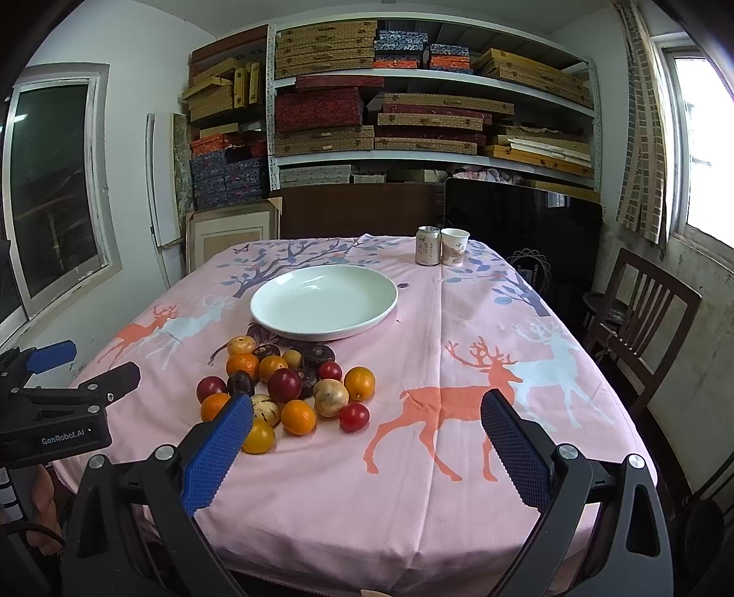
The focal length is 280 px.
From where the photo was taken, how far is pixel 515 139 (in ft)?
3.676

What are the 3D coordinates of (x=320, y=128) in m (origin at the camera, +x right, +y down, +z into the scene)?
(-0.248, -0.944, 1.210)

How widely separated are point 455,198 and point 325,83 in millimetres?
850

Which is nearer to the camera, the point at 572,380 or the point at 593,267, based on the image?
the point at 572,380

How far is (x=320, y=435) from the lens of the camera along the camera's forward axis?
270 mm

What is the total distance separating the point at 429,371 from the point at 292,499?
0.229 meters

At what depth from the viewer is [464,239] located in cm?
63.8

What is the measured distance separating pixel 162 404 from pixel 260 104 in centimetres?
170.1

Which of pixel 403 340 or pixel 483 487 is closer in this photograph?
pixel 483 487

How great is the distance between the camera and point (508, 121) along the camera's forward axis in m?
1.308

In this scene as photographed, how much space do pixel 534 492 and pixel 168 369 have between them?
45.5cm

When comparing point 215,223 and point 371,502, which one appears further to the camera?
point 215,223

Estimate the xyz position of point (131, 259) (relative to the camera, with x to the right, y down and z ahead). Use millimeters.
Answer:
(-1267, -286, 1096)

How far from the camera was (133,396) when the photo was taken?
0.284m

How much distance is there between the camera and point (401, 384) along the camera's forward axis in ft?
1.104

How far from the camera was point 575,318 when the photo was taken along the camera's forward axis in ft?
4.556

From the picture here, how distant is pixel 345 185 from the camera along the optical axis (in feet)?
4.470
